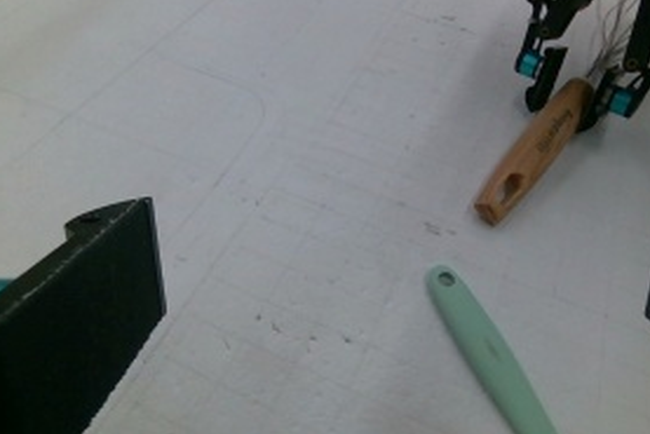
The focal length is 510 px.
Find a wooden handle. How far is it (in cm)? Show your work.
Location: (552, 127)
Edge pixels: (518, 137), (550, 162)
Apparent size = √((550 − 518)² + (162 − 137)²) = 41 px
Physical size ≈ 2.2 cm
Depth = focal length × physical size / apparent size = 510 × 2.2 / 41 = 27.4 cm
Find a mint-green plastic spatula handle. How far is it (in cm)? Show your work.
Location: (484, 348)
Edge pixels: (483, 383), (517, 362)
Apparent size = √((517 − 483)² + (383 − 362)²) = 40 px
Physical size ≈ 1.7 cm
Depth = focal length × physical size / apparent size = 510 × 1.7 / 40 = 21.7 cm
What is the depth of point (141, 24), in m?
0.351
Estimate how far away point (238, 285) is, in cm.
23.0
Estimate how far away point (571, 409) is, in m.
0.206
